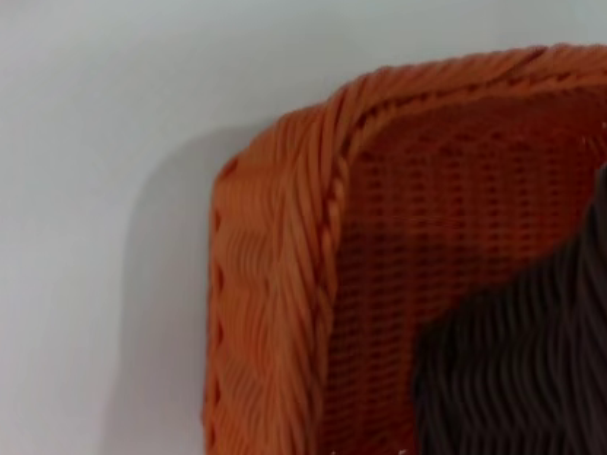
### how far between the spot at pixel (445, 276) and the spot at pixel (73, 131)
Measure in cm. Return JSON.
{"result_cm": 17.4}

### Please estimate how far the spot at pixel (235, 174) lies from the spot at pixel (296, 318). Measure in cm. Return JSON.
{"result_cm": 7.3}

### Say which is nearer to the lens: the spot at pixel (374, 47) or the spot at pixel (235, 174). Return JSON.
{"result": "spot at pixel (235, 174)"}

